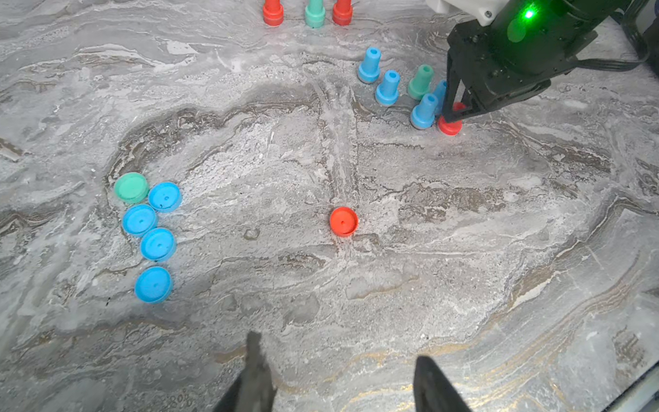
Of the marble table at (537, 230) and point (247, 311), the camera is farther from the marble table at (537, 230).
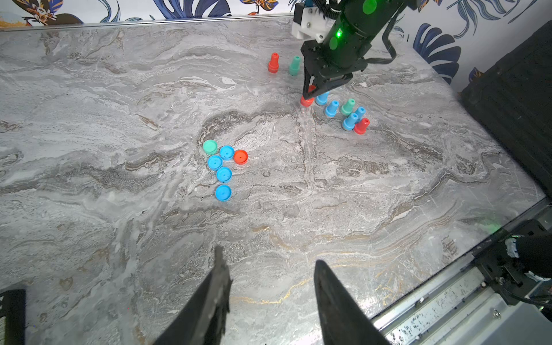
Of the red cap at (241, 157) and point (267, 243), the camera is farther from the red cap at (241, 157).
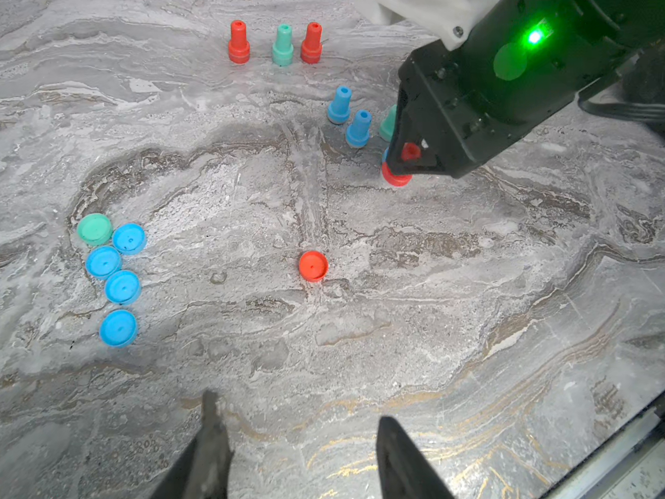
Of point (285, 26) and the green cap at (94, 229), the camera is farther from point (285, 26).
